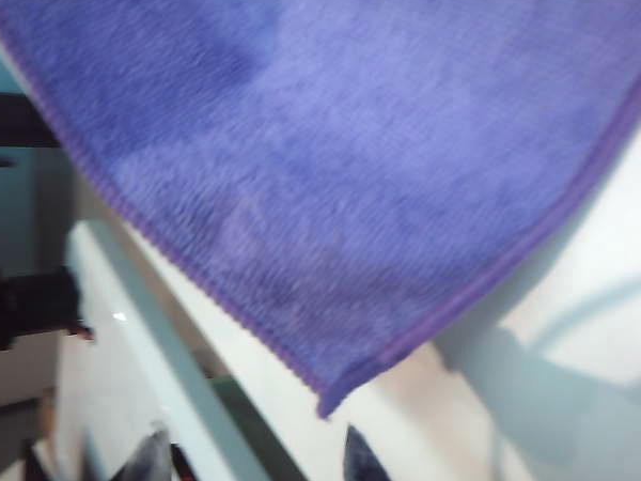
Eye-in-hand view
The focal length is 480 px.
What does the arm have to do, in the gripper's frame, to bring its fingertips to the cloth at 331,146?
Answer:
Right 0.015 metres, then up 0.031 metres, then forward 0.075 metres.
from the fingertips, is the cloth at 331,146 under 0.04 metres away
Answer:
No.
